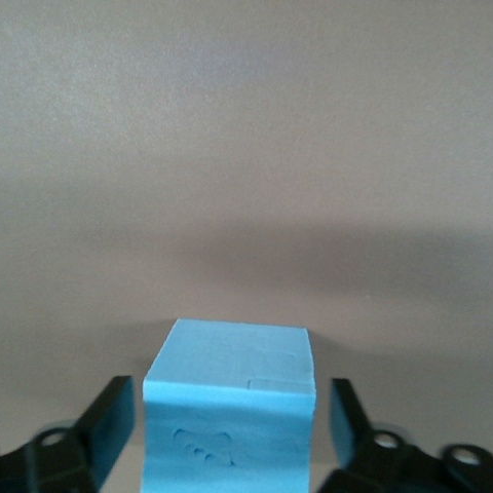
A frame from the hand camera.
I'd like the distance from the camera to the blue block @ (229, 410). 13.3 cm
